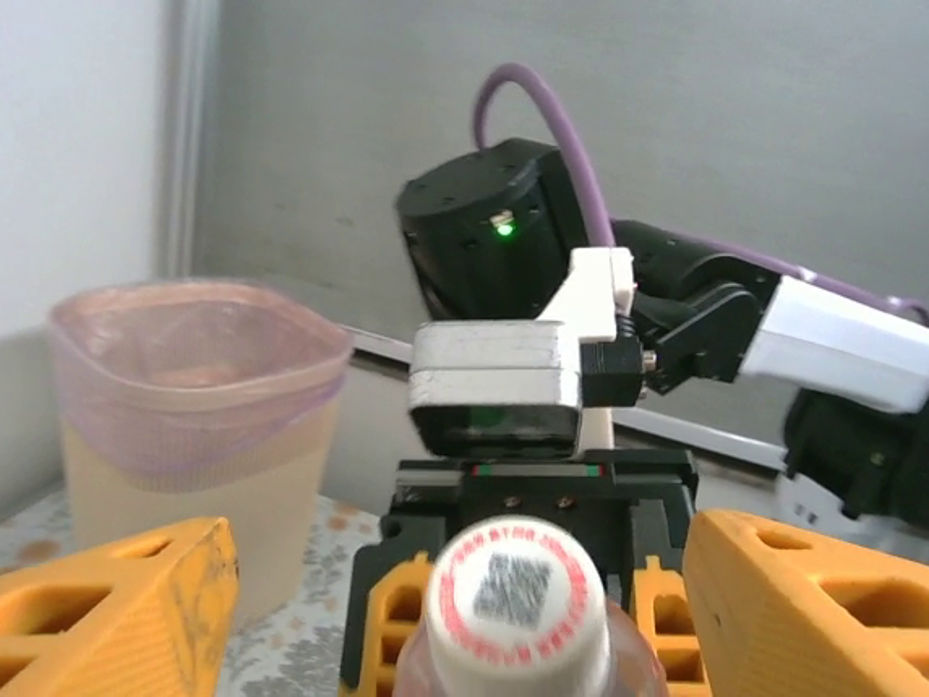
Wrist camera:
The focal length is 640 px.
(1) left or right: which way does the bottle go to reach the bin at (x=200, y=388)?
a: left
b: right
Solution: a
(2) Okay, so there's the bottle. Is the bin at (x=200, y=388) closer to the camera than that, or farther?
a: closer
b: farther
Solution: b
